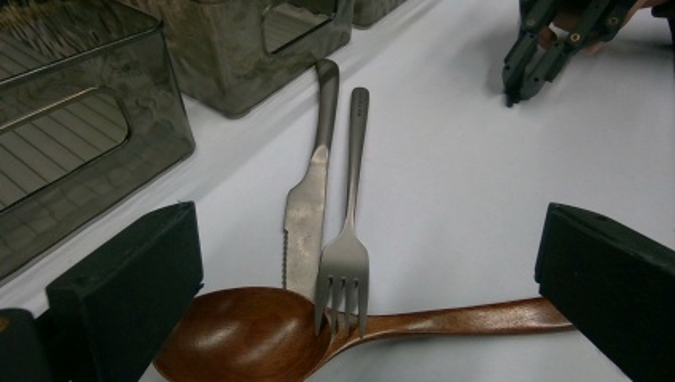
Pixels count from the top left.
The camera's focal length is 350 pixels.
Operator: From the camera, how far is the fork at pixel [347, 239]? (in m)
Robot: 0.177 m
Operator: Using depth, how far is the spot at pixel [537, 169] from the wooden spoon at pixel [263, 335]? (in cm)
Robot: 19.2 cm
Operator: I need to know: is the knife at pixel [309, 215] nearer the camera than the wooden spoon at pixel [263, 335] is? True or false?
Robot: False
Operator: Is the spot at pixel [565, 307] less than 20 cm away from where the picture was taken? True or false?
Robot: True
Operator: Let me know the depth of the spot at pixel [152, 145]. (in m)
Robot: 0.183 m
